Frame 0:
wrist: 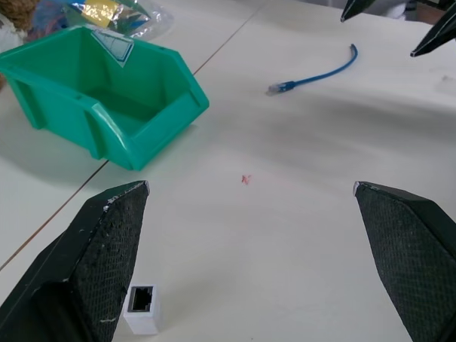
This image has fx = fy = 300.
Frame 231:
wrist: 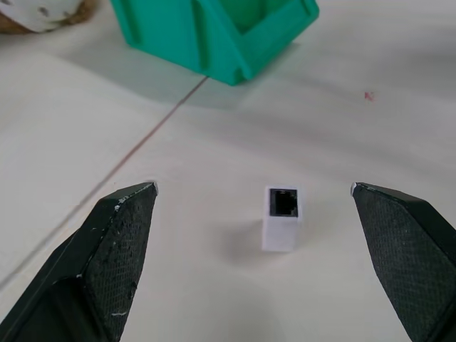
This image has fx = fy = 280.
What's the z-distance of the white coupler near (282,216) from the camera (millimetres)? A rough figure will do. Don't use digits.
one hundred twenty-five millimetres
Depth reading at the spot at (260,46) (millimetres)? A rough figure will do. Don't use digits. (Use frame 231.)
two hundred seventeen millimetres
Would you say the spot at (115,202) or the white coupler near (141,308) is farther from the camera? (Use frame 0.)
the white coupler near (141,308)
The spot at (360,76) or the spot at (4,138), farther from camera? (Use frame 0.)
the spot at (360,76)
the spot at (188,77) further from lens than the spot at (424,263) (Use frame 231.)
yes
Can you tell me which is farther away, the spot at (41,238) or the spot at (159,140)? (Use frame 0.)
the spot at (159,140)
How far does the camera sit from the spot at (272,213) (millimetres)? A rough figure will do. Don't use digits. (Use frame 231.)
one hundred twenty-eight millimetres
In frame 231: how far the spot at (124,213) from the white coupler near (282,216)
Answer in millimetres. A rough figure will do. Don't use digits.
seventy-four millimetres
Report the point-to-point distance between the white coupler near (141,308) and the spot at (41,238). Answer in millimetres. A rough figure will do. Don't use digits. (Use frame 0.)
one hundred eighteen millimetres
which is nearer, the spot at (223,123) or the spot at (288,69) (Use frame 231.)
the spot at (223,123)
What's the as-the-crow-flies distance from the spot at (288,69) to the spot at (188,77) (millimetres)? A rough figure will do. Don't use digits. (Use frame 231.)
ninety-three millimetres
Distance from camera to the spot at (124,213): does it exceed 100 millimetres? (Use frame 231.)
no
